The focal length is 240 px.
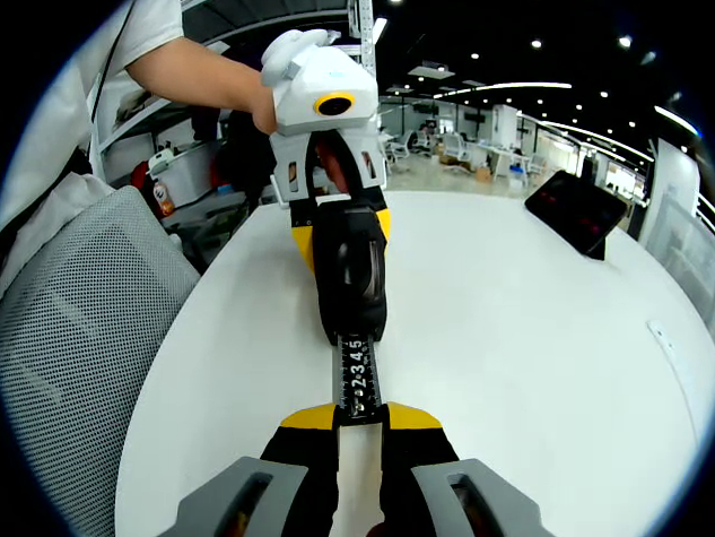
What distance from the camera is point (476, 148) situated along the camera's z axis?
3654 mm

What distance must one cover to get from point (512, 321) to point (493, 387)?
7.5 centimetres

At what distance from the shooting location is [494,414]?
0.113 m

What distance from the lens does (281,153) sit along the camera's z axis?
0.182m

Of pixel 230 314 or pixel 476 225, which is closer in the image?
pixel 230 314

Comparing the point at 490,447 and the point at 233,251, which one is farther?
the point at 233,251

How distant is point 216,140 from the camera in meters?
0.953

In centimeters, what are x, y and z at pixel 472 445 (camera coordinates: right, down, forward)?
(6.7, 10.2, 9.8)

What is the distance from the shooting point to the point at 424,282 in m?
0.239

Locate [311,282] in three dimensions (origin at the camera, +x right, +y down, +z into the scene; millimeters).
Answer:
(-49, 14, 249)

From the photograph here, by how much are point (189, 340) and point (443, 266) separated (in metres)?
0.280

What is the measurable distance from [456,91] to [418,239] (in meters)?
6.132

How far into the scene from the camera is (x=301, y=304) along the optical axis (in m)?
0.218

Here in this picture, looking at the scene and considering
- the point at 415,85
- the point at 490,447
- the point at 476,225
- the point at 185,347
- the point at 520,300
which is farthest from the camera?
the point at 415,85

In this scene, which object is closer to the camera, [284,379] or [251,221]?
[284,379]

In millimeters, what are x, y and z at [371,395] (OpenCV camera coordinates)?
(7, 68, 116)

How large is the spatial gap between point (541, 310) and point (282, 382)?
24.5 centimetres

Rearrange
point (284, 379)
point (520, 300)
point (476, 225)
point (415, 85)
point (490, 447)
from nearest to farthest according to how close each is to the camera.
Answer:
point (490, 447) < point (284, 379) < point (520, 300) < point (476, 225) < point (415, 85)

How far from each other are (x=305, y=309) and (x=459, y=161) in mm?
4782

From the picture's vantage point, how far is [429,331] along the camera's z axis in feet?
0.599

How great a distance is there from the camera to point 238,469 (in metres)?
0.042

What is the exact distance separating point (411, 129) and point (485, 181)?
8.434ft

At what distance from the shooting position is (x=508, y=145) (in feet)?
13.210
